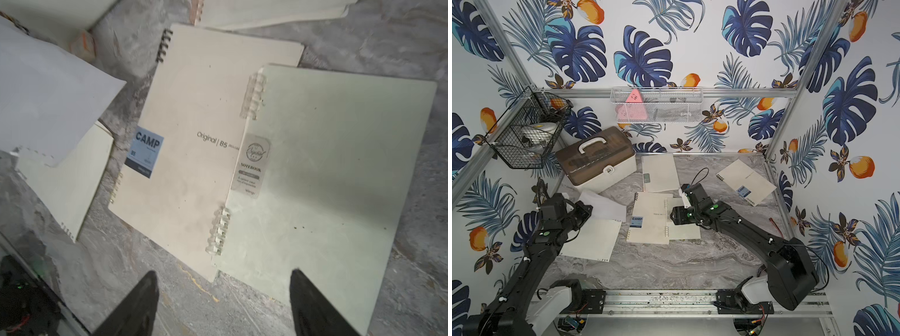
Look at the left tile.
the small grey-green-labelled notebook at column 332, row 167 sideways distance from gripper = 10.3 centimetres to the right.
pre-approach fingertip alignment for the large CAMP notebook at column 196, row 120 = 4.0 centimetres to the left; 3.0 centimetres up.
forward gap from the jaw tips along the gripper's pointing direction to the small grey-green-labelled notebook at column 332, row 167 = 11.1 centimetres.
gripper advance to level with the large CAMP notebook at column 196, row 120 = 19.1 centimetres.
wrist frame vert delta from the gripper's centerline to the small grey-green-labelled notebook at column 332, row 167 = 0.6 centimetres up.
